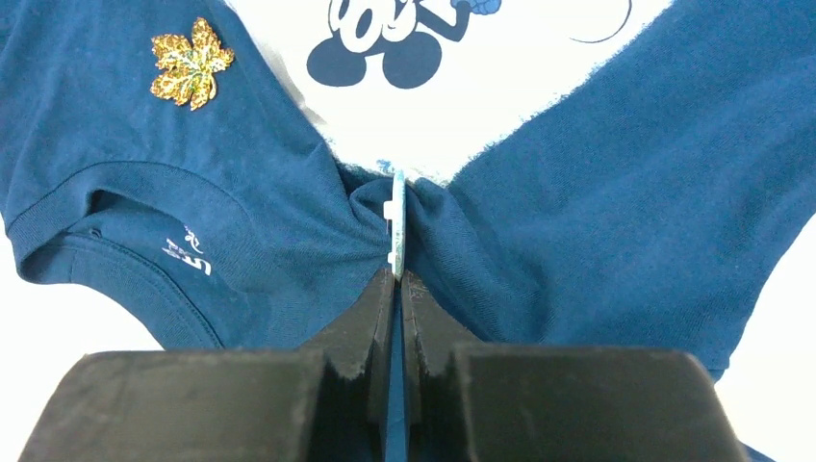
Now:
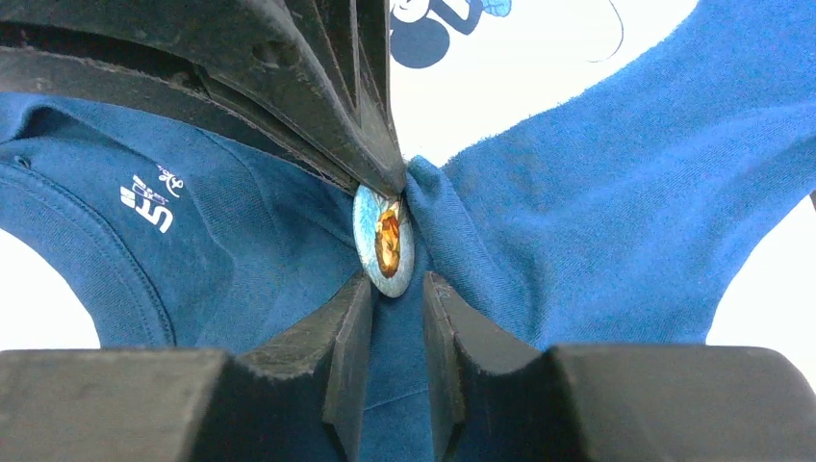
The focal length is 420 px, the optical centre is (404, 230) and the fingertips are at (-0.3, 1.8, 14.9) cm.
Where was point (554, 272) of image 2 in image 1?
[563, 277]
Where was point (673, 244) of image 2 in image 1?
[699, 230]
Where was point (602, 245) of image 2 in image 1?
[613, 247]
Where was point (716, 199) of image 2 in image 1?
[750, 174]
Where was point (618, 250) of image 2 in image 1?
[631, 250]
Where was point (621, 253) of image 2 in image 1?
[635, 252]
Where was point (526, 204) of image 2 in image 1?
[538, 209]
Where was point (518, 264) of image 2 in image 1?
[527, 271]
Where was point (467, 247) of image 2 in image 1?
[471, 260]
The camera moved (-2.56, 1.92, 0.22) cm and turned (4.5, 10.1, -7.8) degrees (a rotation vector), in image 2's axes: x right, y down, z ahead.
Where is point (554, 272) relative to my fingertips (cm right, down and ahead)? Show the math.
In image 1: (563, 277)
Lens distortion: small
Without the rotation = (563, 277) rotated by (-4.5, -10.1, 7.8) degrees = (475, 323)
Parallax in x = 475 - 554 = -79 px
Pixels from centre = 475 - 404 = 71 px
Depth = (focal length * move right - pixels from centre * move ahead) / parallax = (420 * (-2.56) - 71 * 0.22) / (-79) = (-1075.2 - 15.62) / (-79) = -1090.82 / (-79) = 13.8 cm
Right of the camera = (x - centre x) * depth / focal length = (554 - 404) * 13.8 / 420 = 4.9 cm
Down from the camera = (y - centre y) * depth / focal length = (272 - 230) * 13.8 / 420 = 1.4 cm
Offset = (right, down, depth) - fingertips = (4.9, 1.4, 13.8) - (-0.3, 1.8, 14.9) = (5.2, -0.4, -1.1) cm
Between the fingers? no
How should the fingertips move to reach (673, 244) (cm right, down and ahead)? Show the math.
In image 1: (699, 230)
Lens distortion: small
Without the rotation = (699, 230) rotated by (-4.5, -10.1, 7.8) degrees = (597, 293)
Parallax in x = 597 - 673 = -76 px
Pixels from centre = 597 - 404 = 193 px
Depth = (focal length * move right - pixels from centre * move ahead) / parallax = (420 * (-2.56) - 193 * 0.22) / (-76) = (-1075.2 - 42.46) / (-76) = -1117.66 / (-76) = 14.7 cm
Right of the camera = (x - centre x) * depth / focal length = (673 - 404) * 14.7 / 420 = 9.4 cm
Down from the camera = (y - centre y) * depth / focal length = (244 - 230) * 14.7 / 420 = 0.5 cm
Offset = (right, down, depth) - fingertips = (9.4, 0.5, 14.7) - (-0.3, 1.8, 14.9) = (9.7, -1.3, -0.2) cm
Between the fingers? no
